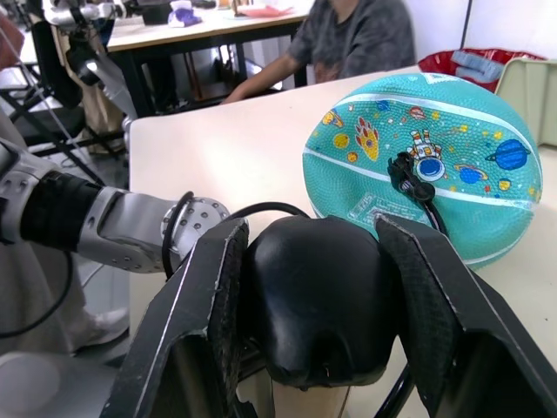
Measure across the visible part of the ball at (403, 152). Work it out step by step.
Actual size: about 16.5 cm
Edge pixels: (317, 125), (539, 197)
Size in the image = sqrt((539 - 317)^2 + (197 - 125)^2) = 233 px
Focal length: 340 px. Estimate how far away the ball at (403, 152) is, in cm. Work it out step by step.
Depth = focal length * actual size / size in the image = 340 * 16.5 / 233 = 24.1 cm
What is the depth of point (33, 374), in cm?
32.9
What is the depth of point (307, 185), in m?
0.289
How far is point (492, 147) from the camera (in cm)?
22.1
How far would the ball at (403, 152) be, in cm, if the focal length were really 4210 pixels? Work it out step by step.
Depth = focal length * actual size / size in the image = 4210 * 16.5 / 233 = 298.1 cm
